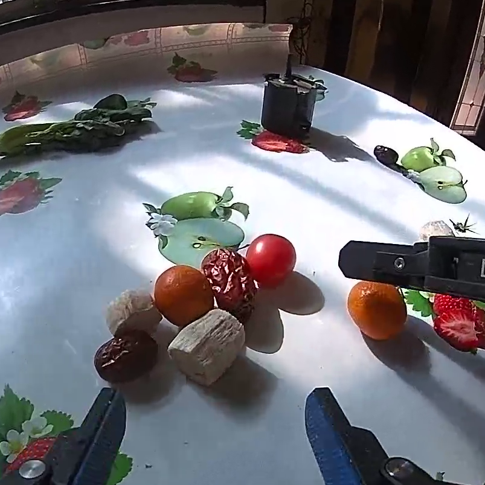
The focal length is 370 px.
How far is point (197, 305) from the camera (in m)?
0.192
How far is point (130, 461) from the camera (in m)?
0.154
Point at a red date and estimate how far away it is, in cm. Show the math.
Location: (230, 278)
Edges: (216, 249), (248, 319)
Span in pixels = sqrt((248 - 216)^2 + (319 - 249)^2) = 77 px
Real span: about 4.3 cm
Depth = focal length * real span / span in pixels = 370 * 4.3 / 77 = 20.7 cm
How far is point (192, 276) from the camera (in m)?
0.195
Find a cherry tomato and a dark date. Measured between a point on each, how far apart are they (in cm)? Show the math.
Cherry tomato: at (270, 258), depth: about 21.1 cm
Dark date: at (125, 356), depth: about 17.2 cm
Offset across the image: about 8.9 cm
Depth offset = 21.1 - 17.2 = 3.9 cm
Distance = sqrt(offset across the image^2 + depth offset^2) = sqrt(8.9^2 + 3.9^2) = 9.7 cm
